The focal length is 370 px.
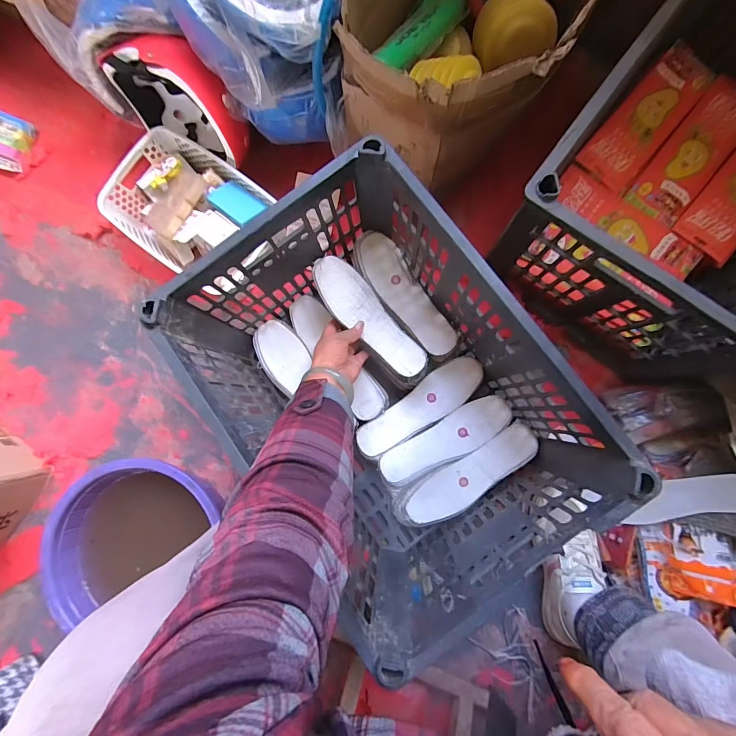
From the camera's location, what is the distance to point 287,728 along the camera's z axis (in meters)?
0.15

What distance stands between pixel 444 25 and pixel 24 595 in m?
1.21

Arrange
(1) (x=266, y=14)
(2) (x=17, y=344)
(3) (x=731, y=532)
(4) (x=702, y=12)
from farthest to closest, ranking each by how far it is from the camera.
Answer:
(2) (x=17, y=344) > (4) (x=702, y=12) > (3) (x=731, y=532) > (1) (x=266, y=14)

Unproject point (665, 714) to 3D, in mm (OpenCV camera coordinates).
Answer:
(147, 172, 182)

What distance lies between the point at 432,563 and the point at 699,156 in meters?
0.76

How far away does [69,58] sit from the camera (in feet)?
1.91

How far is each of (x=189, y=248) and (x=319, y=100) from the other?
1.074 feet

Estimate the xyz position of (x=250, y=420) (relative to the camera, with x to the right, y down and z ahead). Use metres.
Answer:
(-0.150, 0.066, 0.469)

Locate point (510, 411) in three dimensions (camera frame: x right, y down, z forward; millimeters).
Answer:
(228, 69, 591)

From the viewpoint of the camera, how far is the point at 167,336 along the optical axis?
0.42 m

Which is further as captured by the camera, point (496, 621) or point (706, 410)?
point (496, 621)

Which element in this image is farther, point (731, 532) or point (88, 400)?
point (88, 400)

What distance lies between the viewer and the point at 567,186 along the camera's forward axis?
0.60 meters

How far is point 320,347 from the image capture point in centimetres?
53.1

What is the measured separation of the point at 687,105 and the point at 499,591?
2.587 ft

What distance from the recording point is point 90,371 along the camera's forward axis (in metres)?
0.71

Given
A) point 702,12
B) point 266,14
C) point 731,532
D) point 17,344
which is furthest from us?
point 17,344

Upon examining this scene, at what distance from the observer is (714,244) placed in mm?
571

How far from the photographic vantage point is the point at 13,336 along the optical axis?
2.384ft

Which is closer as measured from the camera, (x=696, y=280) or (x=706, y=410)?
(x=706, y=410)

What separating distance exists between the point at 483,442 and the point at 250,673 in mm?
494

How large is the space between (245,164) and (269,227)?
1.313ft

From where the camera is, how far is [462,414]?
60.4 cm
